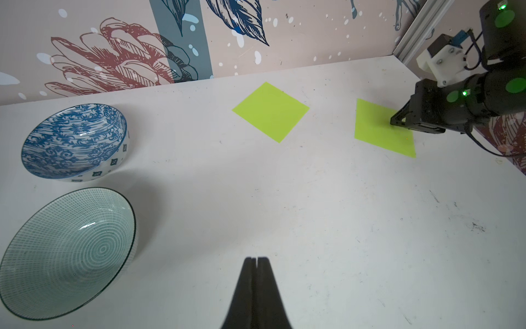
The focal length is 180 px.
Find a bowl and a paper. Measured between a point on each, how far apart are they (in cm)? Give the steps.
Bowl: pixel (77, 145), depth ≈ 28.1 cm
Paper: pixel (269, 108), depth ≈ 38.3 cm
Gap in the image plane ≈ 30.8 cm
Depth gap = 38.3 - 28.1 = 10.2 cm
Straight-line distance = √(gap in the image plane² + depth gap²) = √(30.8² + 10.2²) = 32.4 cm
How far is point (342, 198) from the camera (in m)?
0.293
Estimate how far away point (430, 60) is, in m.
0.305
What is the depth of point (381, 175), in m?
0.323
